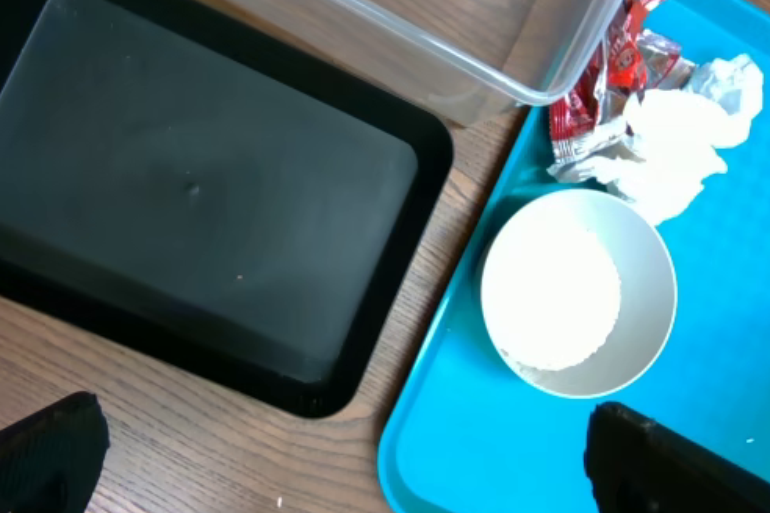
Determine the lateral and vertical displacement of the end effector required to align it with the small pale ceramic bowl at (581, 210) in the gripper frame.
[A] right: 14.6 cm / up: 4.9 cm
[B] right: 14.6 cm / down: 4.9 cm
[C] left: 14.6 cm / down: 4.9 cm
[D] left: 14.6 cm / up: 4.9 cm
B
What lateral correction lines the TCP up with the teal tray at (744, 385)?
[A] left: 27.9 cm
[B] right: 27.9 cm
B
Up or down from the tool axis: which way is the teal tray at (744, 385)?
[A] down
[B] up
A
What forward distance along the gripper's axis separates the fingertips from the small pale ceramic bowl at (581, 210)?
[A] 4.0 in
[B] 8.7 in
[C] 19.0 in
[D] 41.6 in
B
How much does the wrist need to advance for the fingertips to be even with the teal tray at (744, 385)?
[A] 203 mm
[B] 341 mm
A
